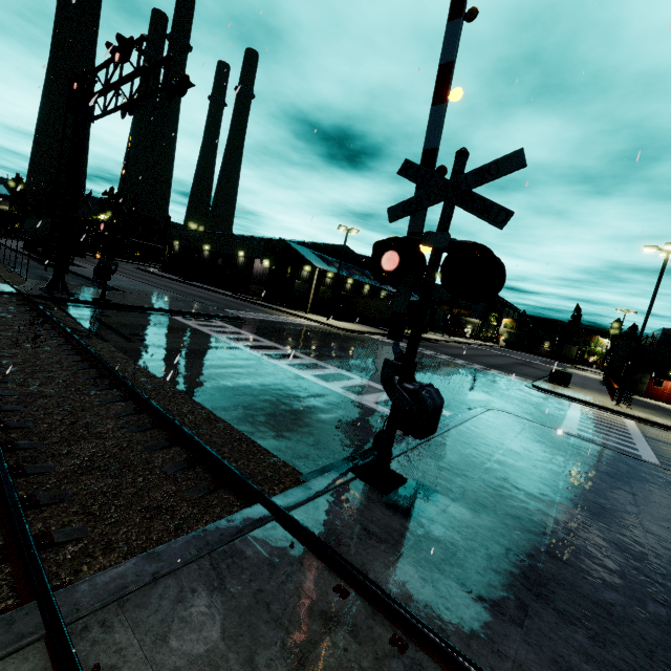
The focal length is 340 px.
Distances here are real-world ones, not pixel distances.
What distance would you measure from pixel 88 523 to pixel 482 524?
16.1 feet

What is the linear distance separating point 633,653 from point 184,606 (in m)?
4.24

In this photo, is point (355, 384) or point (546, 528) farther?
point (355, 384)

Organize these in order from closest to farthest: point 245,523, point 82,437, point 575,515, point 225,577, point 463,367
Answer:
point 225,577, point 245,523, point 82,437, point 575,515, point 463,367

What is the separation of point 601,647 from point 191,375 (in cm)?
896

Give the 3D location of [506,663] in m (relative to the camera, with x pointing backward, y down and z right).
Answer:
(-2.86, 2.79, 1.46)

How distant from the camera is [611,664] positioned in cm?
308

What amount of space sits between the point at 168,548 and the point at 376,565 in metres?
2.12

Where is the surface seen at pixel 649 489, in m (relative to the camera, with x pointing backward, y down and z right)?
(-7.80, 3.57, 7.30)

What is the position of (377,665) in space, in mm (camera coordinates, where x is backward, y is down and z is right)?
(-2604, 2559, 330)

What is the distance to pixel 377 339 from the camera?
31453mm

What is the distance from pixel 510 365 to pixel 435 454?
111 feet

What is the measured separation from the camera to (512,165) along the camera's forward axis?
432 cm

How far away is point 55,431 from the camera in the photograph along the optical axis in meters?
4.91

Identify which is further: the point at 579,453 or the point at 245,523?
the point at 579,453

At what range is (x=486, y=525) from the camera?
4.81 m

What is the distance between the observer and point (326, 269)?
1516 inches

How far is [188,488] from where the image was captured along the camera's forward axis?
14.1ft

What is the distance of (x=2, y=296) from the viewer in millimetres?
12734

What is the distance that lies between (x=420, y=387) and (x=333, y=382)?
7.25 metres

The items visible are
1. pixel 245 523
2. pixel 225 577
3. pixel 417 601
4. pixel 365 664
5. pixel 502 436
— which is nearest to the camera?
pixel 365 664

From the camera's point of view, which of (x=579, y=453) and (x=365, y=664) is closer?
(x=365, y=664)

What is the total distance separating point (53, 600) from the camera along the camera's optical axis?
2402 millimetres
